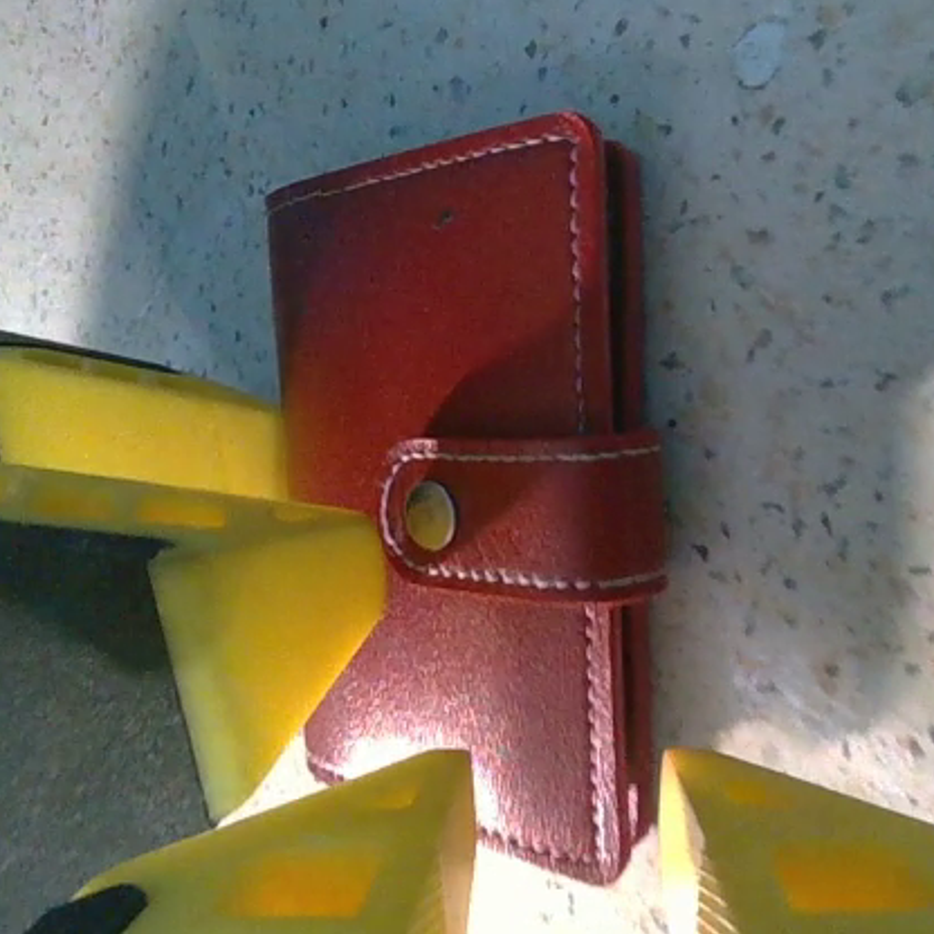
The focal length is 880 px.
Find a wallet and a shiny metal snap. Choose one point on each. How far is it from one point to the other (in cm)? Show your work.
Wallet: at (456, 277), depth ≈ 12.4 cm
Shiny metal snap: at (427, 504), depth ≈ 12.4 cm
Difference in the image plane ≈ 3.2 cm
Depth difference = 12.4 - 12.4 = 0.0 cm
Straight-line distance = √(difference in the image plane² + depth difference²) = √(3.2² + 0.0²) = 3.2 cm
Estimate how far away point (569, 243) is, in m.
0.112
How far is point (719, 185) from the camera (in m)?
0.116
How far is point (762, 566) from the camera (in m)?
0.117
